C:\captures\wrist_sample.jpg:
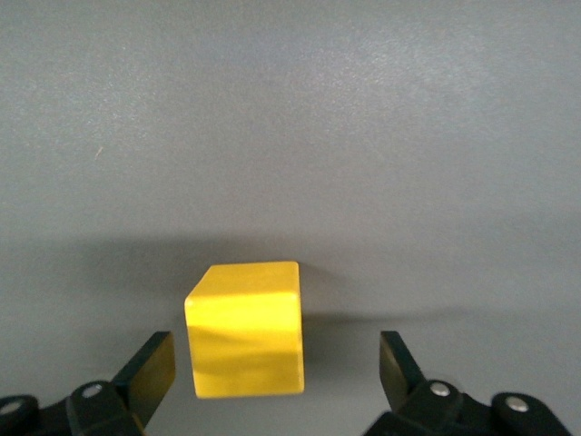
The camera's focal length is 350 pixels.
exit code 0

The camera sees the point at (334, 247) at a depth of 20.1 cm.
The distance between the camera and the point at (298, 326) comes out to 15.1 cm.
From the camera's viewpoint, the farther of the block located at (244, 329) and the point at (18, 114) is the point at (18, 114).
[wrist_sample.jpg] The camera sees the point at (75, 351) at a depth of 20.9 cm.
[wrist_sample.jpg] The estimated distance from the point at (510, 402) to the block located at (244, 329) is 9.7 cm.
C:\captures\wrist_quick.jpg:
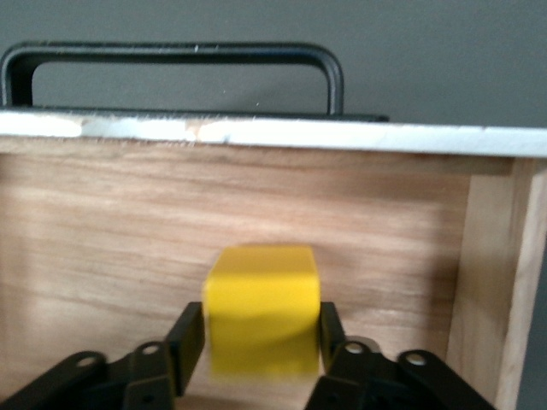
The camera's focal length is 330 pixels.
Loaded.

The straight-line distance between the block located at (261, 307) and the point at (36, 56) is 15.6 cm.
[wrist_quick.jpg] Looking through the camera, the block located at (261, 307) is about 14.4 cm away.
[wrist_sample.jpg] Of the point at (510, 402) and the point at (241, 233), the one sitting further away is the point at (241, 233).
